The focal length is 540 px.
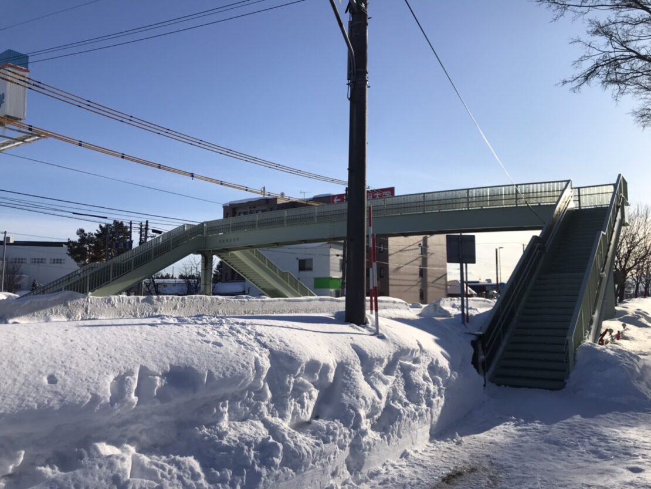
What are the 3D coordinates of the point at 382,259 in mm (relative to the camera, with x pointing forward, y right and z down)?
(64062, 6684, 1801)

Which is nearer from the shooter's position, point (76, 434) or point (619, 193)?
point (76, 434)

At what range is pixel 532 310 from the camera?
12.9 metres

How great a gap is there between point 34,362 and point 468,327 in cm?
856

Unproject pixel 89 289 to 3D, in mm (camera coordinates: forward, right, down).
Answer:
(27312, -11886, 2274)

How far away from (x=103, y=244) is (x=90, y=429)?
5490 centimetres

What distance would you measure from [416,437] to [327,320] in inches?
94.5

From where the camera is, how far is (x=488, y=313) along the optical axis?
38.8ft

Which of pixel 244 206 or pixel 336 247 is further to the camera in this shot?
pixel 244 206

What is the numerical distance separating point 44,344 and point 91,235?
55150mm

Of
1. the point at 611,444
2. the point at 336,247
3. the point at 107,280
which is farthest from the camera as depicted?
the point at 336,247

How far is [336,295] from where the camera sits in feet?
188

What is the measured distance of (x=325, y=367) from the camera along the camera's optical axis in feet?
19.7

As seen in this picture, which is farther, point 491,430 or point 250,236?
point 250,236

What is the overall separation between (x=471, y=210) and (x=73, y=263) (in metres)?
70.0

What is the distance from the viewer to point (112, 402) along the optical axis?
4.16m

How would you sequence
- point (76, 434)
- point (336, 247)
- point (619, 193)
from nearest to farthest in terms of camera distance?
point (76, 434) → point (619, 193) → point (336, 247)

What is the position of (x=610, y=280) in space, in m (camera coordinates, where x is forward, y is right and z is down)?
(20.69, 10.88, 1.39)

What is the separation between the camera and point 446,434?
290 inches

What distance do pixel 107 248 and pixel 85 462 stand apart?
41943mm

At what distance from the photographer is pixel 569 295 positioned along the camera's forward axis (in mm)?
13391

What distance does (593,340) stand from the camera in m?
12.7

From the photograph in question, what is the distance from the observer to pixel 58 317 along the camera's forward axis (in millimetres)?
16797
